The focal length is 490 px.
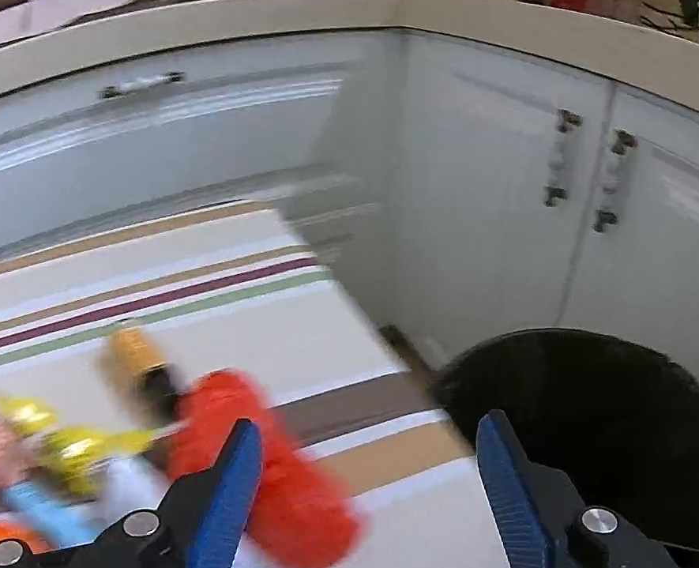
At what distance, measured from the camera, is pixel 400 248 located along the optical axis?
939mm

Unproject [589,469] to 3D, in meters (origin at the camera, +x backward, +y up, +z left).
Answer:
(-0.401, -0.177, -0.231)

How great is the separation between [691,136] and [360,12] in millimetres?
503

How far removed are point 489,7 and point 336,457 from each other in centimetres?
55.3

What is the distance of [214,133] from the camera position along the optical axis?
2.220ft

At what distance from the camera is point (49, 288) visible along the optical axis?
0.320m

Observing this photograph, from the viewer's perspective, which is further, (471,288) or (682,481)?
(471,288)

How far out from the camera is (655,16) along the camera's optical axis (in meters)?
0.707

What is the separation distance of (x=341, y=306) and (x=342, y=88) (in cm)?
53.9

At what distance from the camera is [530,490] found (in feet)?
0.272

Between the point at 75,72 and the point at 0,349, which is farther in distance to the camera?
the point at 75,72

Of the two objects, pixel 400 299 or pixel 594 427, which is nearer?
pixel 594 427

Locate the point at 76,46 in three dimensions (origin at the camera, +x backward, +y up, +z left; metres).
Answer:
(-0.500, 0.311, 0.356)

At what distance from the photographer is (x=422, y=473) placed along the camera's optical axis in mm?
197

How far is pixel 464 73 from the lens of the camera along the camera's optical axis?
63.2 centimetres

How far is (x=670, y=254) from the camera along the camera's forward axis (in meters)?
0.421

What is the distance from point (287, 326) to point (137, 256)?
0.157 m

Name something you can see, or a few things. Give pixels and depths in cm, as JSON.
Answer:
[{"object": "red-orange wrapper", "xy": [276, 473], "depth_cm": 15.4}, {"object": "yellow wrapper", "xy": [70, 441], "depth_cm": 18.6}, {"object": "orange-capped bottle", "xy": [137, 358], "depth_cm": 23.1}, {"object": "bin", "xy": [599, 410], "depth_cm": 38.0}]
